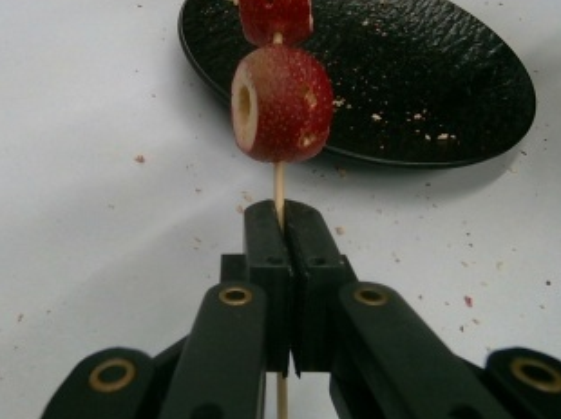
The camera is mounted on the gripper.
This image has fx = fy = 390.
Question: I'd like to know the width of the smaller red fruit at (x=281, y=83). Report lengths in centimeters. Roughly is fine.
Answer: Looks like 2cm.

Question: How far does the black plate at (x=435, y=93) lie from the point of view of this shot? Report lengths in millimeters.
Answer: Estimated at 229mm.

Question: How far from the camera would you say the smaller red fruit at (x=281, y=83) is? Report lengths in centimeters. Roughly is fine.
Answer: 8cm or so.

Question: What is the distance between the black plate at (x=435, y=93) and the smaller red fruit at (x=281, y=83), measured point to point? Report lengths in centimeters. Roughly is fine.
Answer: It's about 19cm.

